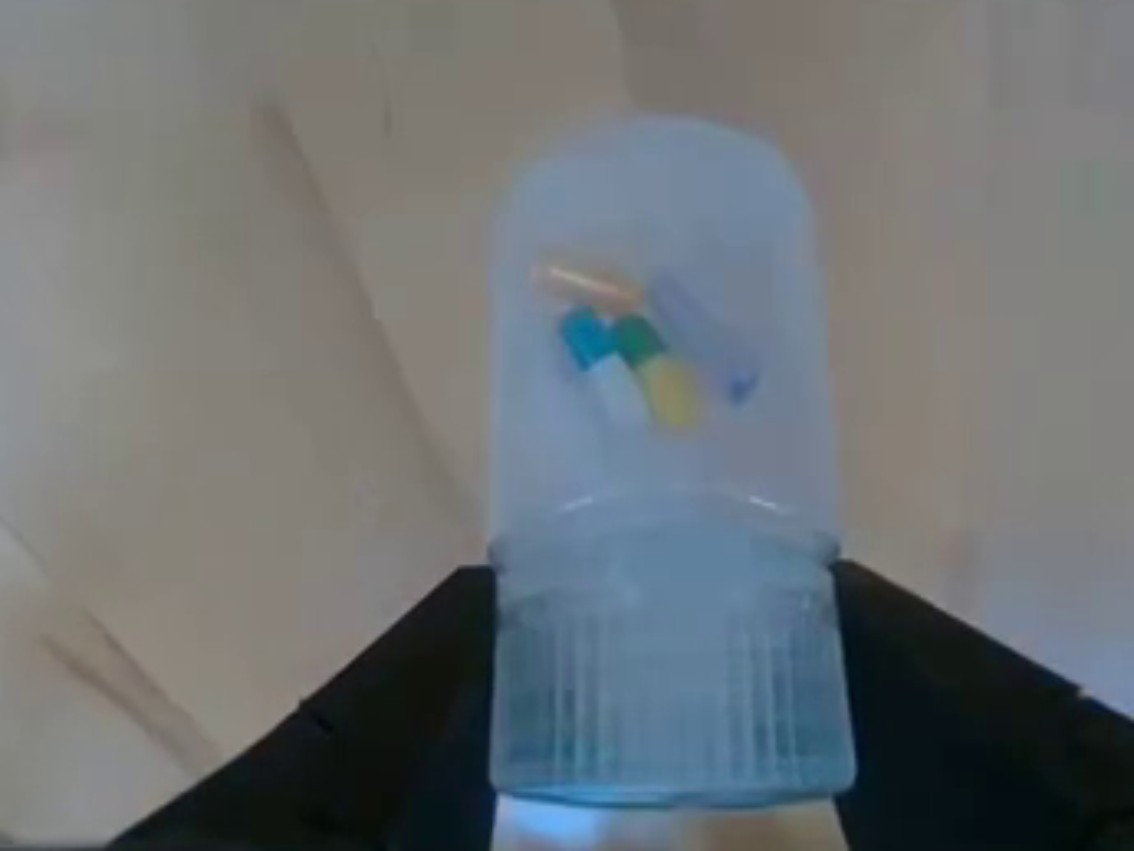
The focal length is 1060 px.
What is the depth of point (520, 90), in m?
0.14
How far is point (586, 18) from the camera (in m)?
0.13
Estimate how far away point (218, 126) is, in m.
0.15
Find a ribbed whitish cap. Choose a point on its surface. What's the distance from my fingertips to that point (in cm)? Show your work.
Where the fingertips would meet: pixel (656, 606), depth ~ 10.9 cm
Ribbed whitish cap: pixel (672, 701), depth ~ 8.7 cm
Forward = object depth - fingertip depth = 8.7 - 10.9 = -2.2 cm
Right of the fingertips ~ -0.1 cm
Down from the fingertips ~ 0.4 cm
Distance = sqrt(forward**2 + right**2 + down**2) = sqrt((-2.2)**2 + (-0.1)**2 + 0.4**2) = 2.2 cm
